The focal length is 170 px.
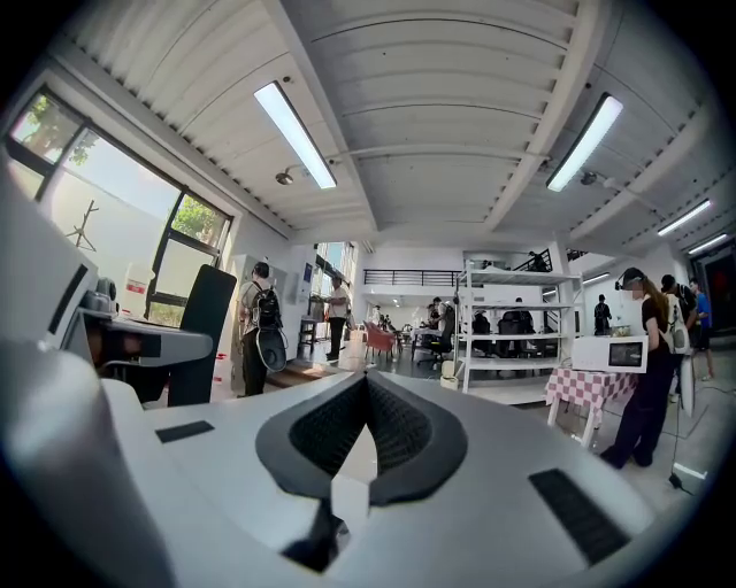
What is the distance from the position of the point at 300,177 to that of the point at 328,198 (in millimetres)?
528

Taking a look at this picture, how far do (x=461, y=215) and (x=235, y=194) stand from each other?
344.2cm

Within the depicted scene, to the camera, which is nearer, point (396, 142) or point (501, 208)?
point (396, 142)

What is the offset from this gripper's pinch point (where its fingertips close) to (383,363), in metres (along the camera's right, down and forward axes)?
(0.308, 1.356, 3.118)

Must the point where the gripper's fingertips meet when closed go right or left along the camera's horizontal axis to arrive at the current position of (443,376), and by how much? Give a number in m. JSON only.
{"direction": "right", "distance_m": 1.050}

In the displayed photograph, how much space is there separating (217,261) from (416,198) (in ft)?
10.22

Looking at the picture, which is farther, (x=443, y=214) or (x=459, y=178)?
(x=443, y=214)

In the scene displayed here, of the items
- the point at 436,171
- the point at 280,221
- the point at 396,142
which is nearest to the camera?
the point at 396,142

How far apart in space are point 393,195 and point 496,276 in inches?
69.93

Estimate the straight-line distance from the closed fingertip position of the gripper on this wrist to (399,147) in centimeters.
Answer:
194.1

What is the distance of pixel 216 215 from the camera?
205.8 cm

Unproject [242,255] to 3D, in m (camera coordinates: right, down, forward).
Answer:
(-1.712, -0.490, 2.026)

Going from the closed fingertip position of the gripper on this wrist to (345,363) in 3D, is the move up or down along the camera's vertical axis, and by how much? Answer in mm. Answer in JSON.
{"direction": "down", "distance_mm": 1306}

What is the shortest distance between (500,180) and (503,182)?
0.150ft

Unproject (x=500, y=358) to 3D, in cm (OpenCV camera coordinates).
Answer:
(193.9, 98.8, 207.5)

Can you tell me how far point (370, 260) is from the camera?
537.4 centimetres

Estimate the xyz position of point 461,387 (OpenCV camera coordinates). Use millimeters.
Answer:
(1281, 1319, 2025)

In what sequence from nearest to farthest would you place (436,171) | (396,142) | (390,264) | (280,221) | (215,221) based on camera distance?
(396,142) → (436,171) → (215,221) → (280,221) → (390,264)

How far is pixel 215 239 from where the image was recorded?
2129 mm

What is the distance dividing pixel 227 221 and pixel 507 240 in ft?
15.22

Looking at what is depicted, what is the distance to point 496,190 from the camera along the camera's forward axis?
1765 mm

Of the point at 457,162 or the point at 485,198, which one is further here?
the point at 485,198

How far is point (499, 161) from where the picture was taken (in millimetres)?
1345

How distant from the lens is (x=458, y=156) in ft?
4.73

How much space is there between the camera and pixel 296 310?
3236mm

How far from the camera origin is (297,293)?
3522 millimetres

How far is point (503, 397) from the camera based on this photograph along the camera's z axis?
1620mm
